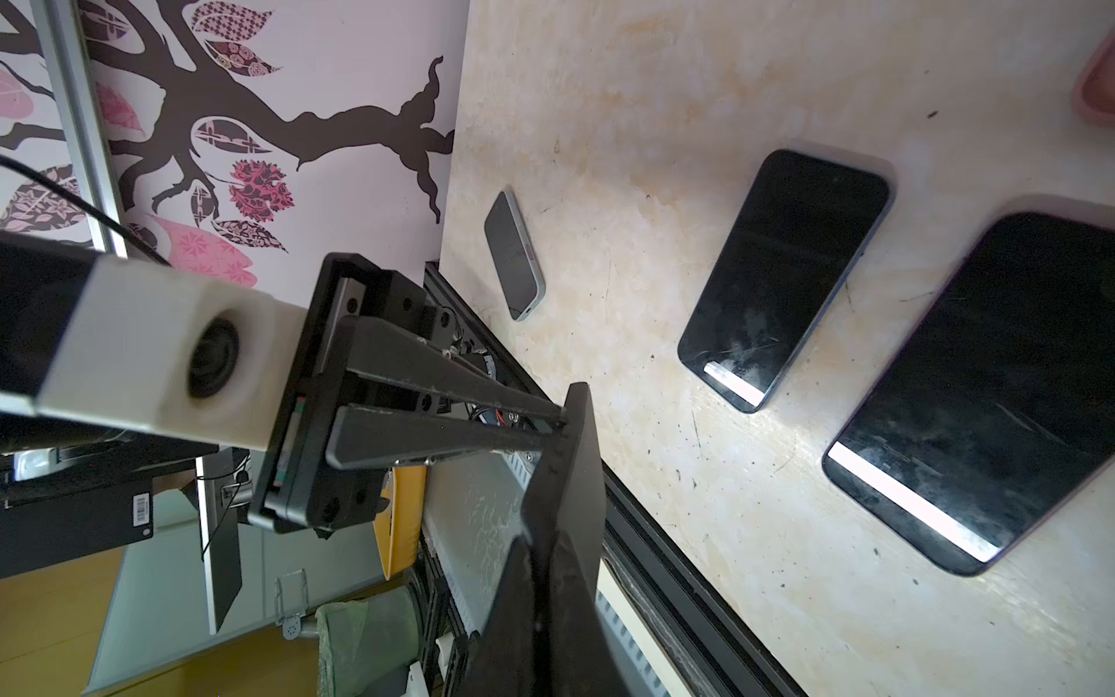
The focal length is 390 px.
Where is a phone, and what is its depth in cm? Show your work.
Pixel: (815, 207)
Opposite edges: (724, 248), (828, 302)
Span in the image = sqrt((828 - 724)^2 + (302 - 248)^2) = 117 px
Real span: about 6.8 cm
Distance = focal length * real span / span in the image = 390 * 6.8 / 117 = 22.7 cm
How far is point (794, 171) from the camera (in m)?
0.226
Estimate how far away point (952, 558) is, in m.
0.181
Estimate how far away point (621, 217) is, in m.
0.347
